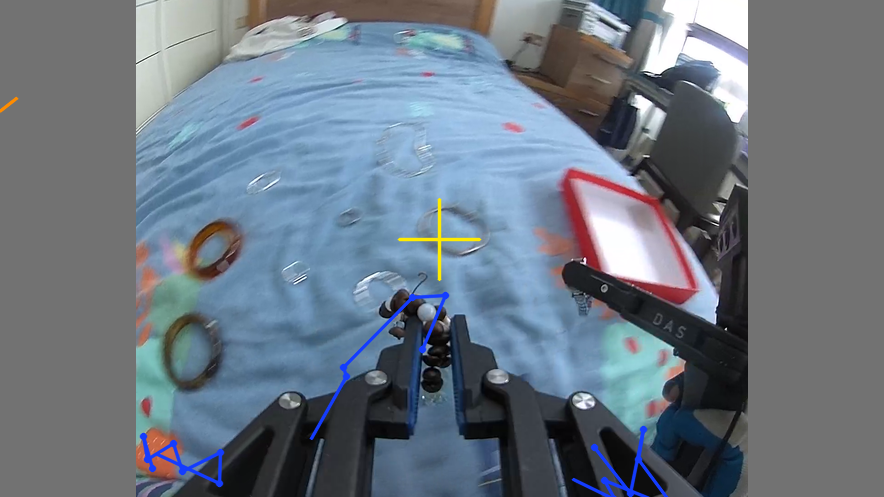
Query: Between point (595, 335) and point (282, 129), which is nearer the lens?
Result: point (595, 335)
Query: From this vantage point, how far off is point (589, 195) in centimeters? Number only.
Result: 41.5
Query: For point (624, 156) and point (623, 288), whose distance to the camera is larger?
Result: point (624, 156)
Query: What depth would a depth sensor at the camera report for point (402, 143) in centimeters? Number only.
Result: 41.1
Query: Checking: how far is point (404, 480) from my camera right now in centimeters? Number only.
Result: 15.3
